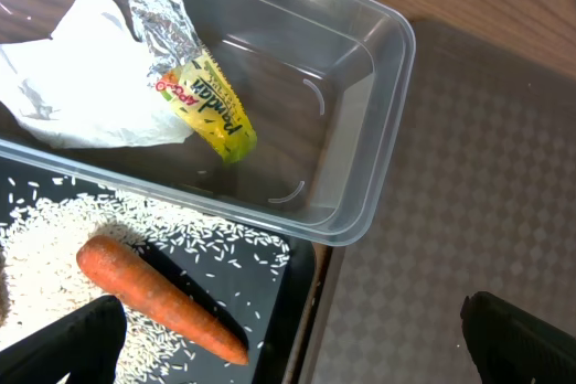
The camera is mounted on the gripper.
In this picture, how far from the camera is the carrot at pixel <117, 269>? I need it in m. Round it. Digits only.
0.22

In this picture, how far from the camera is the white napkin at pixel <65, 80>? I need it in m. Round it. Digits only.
0.23

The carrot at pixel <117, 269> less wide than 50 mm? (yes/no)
yes

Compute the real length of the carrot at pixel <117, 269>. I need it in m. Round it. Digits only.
0.13

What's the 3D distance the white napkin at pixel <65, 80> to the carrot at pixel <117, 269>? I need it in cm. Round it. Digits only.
13

